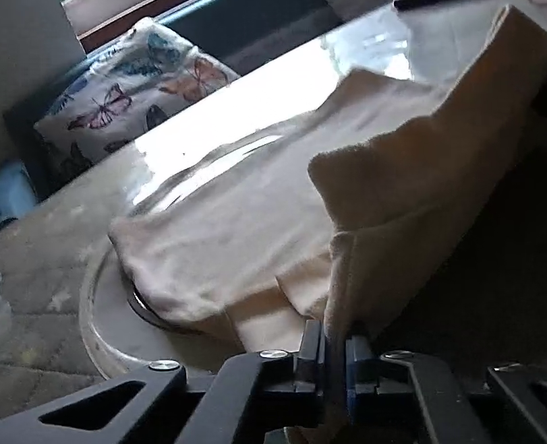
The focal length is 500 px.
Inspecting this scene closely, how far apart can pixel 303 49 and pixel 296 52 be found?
14 mm

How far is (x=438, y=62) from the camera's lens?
458mm

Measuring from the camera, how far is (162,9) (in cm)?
215.9

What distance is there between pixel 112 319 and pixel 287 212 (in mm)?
142

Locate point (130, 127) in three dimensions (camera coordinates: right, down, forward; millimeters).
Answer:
(-455, -295, 1521)

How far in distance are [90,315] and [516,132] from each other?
0.298 meters

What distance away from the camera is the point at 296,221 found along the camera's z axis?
0.330 metres

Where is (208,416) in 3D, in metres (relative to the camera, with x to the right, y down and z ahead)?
(-0.012, 0.033, 0.081)

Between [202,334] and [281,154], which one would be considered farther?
[281,154]

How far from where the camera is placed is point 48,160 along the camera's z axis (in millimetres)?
1646

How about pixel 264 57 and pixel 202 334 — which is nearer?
pixel 202 334

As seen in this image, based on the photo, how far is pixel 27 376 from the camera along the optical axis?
0.309 meters

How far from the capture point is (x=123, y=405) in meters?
0.089

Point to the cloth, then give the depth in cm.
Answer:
(264, 222), 34.5 cm

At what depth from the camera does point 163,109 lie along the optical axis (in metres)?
1.563

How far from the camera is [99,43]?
207.8cm

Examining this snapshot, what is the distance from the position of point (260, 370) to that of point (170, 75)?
5.433 feet

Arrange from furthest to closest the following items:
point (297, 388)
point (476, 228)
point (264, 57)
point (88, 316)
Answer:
1. point (264, 57)
2. point (88, 316)
3. point (476, 228)
4. point (297, 388)
